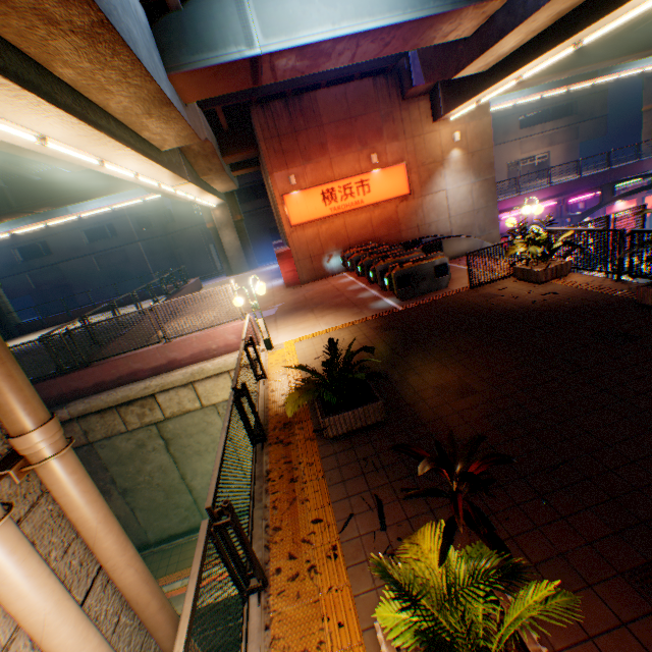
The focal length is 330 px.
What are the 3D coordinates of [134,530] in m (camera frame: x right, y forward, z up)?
(-6.80, 11.61, -7.27)

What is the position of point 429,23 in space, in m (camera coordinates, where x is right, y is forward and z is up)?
(2.99, 9.43, 8.74)

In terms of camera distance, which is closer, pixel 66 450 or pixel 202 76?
pixel 66 450

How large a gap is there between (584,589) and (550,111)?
56858 millimetres

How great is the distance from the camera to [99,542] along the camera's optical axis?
2.16m

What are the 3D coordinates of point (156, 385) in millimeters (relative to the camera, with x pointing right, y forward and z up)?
(-5207, 10008, -1830)

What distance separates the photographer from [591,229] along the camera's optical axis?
8.72 m

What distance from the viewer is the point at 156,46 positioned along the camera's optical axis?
8094mm

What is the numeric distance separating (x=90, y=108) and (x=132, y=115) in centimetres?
155

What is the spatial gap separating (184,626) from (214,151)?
17.8m

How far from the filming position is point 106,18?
4.71 m

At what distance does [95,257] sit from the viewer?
38281 millimetres

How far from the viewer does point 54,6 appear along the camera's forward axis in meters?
4.26

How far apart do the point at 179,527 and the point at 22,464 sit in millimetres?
12423

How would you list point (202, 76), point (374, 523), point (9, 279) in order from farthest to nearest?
1. point (9, 279)
2. point (202, 76)
3. point (374, 523)

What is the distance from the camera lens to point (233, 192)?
28.8m

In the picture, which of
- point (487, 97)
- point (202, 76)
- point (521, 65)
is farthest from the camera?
point (487, 97)

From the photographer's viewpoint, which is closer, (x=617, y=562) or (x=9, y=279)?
(x=617, y=562)

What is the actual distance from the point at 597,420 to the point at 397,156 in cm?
1635

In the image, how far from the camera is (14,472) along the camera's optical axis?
6.12 ft

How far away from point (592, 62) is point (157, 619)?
3223 centimetres

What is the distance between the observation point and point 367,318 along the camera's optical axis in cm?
1041

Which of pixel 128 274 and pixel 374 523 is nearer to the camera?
pixel 374 523
